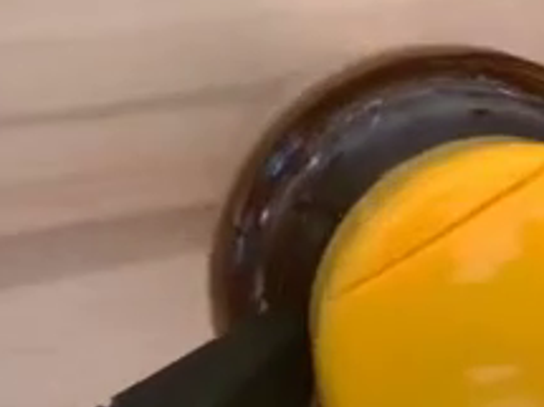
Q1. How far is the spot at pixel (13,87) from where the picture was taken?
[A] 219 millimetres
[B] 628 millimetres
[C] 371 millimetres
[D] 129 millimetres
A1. A

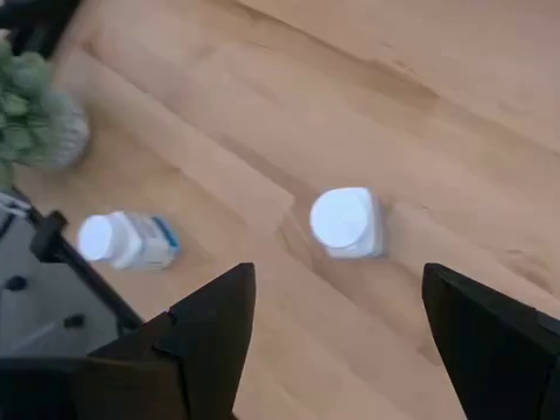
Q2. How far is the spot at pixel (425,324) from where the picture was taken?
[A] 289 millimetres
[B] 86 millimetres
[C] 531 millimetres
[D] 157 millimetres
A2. A

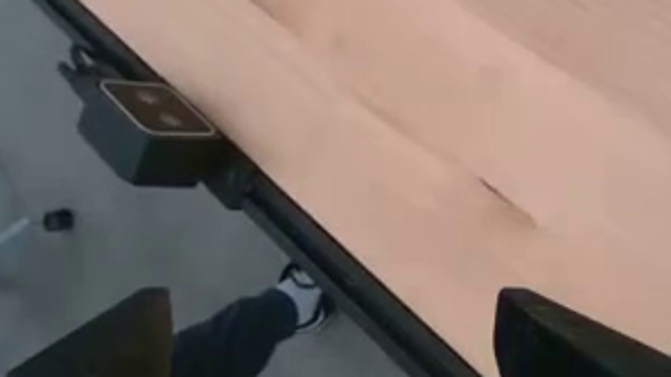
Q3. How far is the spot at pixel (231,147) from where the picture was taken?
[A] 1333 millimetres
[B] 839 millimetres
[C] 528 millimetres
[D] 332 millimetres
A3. D

